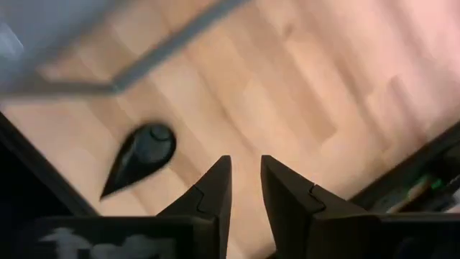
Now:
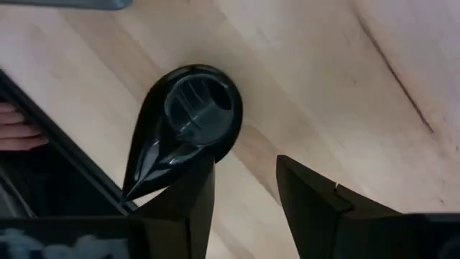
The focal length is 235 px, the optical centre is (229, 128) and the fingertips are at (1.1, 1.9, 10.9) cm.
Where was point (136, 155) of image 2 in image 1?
[116, 170]
